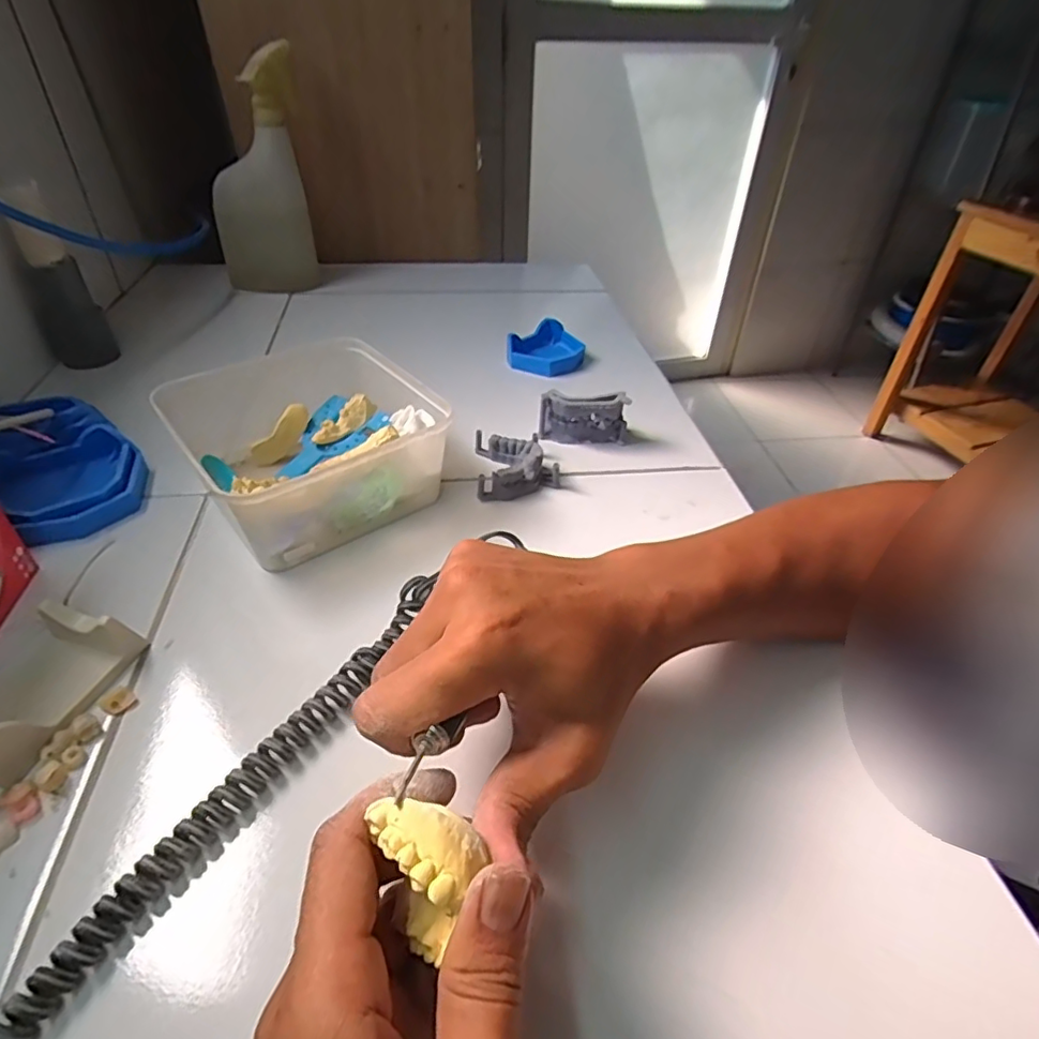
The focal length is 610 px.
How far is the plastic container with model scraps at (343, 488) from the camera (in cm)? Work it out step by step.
Edge pixels: (215, 502), (443, 400)
True size ≈ 18.0 cm
Size in the image = sqrt((443 - 215)^2 + (502 - 400)^2) = 250 px
Depth = focal length * true size / size in the image = 610 * 18.0 / 250 = 43.9 cm
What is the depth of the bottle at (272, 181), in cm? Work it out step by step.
Edge pixels: (255, 50), (287, 292)
True size ≈ 27.2 cm
Size in the image = sqrt((287 - 255)^2 + (292 - 50)^2) = 244 px
Depth = focal length * true size / size in the image = 610 * 27.2 / 244 = 68.0 cm
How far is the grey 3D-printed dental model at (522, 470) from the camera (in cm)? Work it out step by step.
Edge pixels: (478, 476), (560, 476)
True size ≈ 6.4 cm
Size in the image = 560 - 478 = 82 px
Depth = focal length * true size / size in the image = 610 * 6.4 / 82 = 47.6 cm
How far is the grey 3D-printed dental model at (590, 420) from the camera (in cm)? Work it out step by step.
Edge pixels: (538, 419), (627, 423)
True size ≈ 7.4 cm
Size in the image = sqrt((627 - 538)^2 + (423 - 419)^2) = 89 px
Depth = focal length * true size / size in the image = 610 * 7.4 / 89 = 50.7 cm
